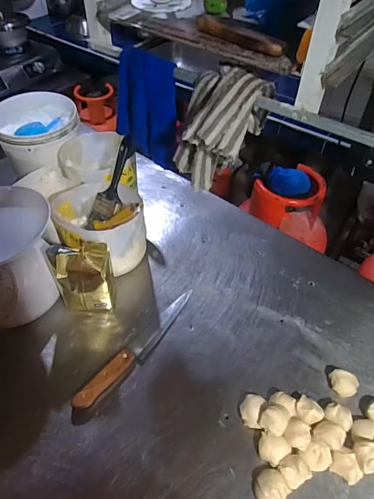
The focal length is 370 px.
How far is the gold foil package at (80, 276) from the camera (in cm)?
71.2
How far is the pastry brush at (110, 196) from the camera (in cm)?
78.3
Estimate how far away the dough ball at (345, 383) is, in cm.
64.0
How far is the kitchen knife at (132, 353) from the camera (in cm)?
70.1
